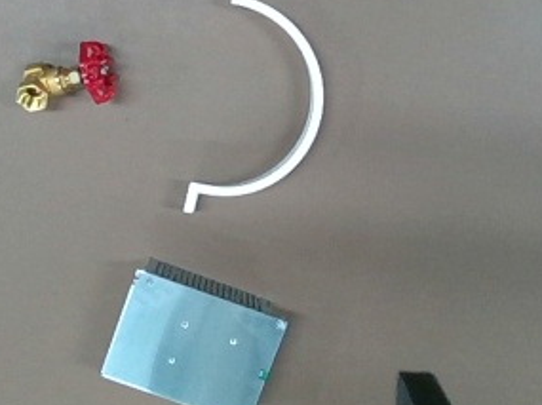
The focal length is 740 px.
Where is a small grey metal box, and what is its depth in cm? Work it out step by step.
Position in the image: (193, 345)
Endpoints: (120, 315), (271, 369)
Span in pixels = sqrt((271 - 120)^2 + (369 - 315)^2) = 160 px
Actual span ≈ 13.1 cm
Distance = focal length * actual span / span in pixels = 740 * 13.1 / 160 = 60.6 cm
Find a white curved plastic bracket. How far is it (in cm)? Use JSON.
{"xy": [316, 94], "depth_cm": 59.2}
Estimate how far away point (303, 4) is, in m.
0.601
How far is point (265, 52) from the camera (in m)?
0.607
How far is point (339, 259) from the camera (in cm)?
62.9
